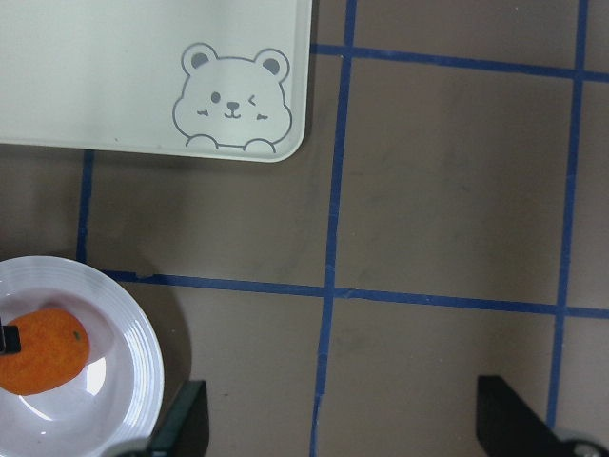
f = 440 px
To grasp the orange, the jaws have to slide left.
Relative to the gripper, the white round plate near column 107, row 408 is on the left.
The along-axis distance from the fingertips to the orange works out to 20.2 cm.
In the pointing direction, the distance still to close between the jaws and the white round plate is 25.0 cm.
